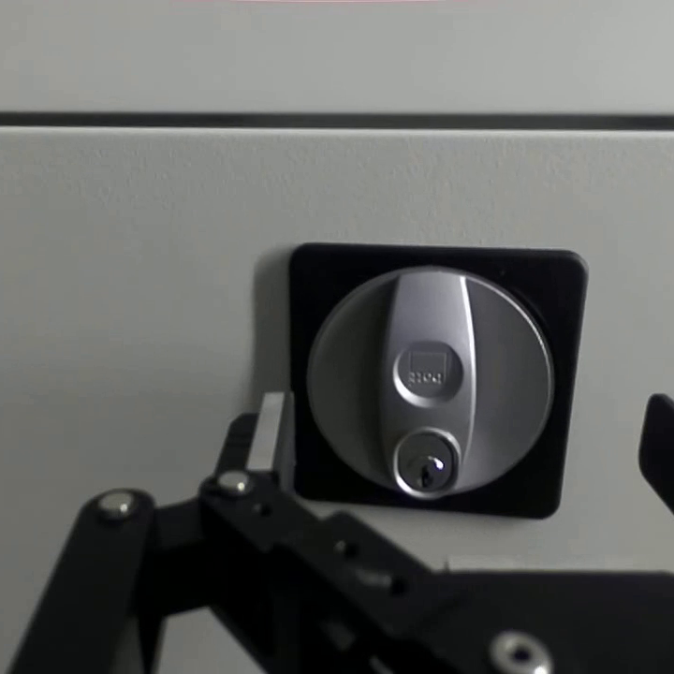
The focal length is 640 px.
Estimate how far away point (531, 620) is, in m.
0.075
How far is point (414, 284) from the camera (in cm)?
19.7
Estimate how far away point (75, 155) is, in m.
0.219
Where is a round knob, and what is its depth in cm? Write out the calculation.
Location: (432, 375)
Edge pixels: (321, 326), (539, 435)
Apparent size = sqrt((539 - 321)^2 + (435 - 326)^2) = 244 px
True size: about 7.8 cm
Distance = focal length * true size / apparent size = 640 * 7.8 / 244 = 20.5 cm
